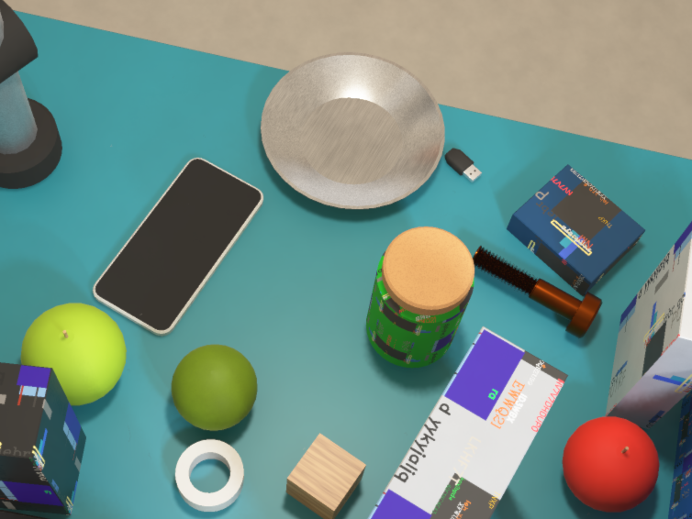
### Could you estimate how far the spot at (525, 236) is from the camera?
96.4 cm

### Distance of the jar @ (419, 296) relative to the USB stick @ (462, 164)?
22.1 cm

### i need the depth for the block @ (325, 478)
83.1 cm

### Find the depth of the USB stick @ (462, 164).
99.6 cm

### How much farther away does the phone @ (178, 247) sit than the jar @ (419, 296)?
13.1 cm

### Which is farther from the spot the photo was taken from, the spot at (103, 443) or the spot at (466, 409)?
The spot at (103, 443)

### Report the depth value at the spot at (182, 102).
101.6 cm

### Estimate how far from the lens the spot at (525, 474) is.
88.6 cm

